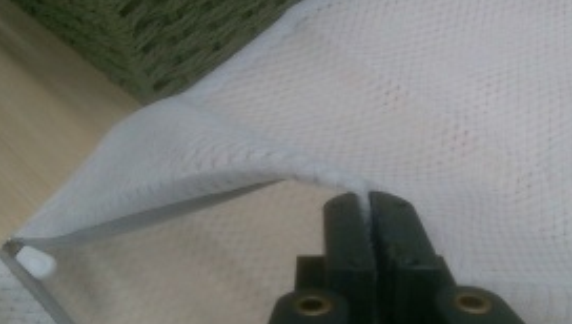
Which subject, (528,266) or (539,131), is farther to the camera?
(539,131)

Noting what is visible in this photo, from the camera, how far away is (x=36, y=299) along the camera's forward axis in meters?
0.218

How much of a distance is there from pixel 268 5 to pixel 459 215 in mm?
178

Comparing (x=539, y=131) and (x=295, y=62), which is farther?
(x=295, y=62)

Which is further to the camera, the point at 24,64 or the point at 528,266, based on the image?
the point at 24,64

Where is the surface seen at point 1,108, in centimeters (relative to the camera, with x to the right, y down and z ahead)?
(-17.6, -3.2, 29.9)

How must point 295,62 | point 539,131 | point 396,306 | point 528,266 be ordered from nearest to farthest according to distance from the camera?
point 396,306 < point 528,266 < point 539,131 < point 295,62

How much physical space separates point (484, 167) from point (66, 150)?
0.244 m

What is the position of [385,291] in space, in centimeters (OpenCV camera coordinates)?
(1.8, 2.4, 8.0)

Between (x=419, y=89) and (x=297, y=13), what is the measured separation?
0.333 ft

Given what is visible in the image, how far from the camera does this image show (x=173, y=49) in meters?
0.267

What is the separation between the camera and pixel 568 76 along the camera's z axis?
0.280 meters

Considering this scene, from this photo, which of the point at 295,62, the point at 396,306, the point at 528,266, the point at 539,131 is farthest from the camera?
the point at 295,62

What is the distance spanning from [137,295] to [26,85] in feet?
0.548

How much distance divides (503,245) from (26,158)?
0.272m

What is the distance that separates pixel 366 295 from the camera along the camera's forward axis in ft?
0.253

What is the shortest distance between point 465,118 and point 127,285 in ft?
0.691

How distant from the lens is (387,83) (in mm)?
288

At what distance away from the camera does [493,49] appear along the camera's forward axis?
0.971ft

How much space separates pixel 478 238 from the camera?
0.224m

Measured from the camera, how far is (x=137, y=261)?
23.8 centimetres

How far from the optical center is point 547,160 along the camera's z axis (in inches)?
9.83

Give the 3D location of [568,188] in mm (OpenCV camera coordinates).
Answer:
(156, 14, 239)
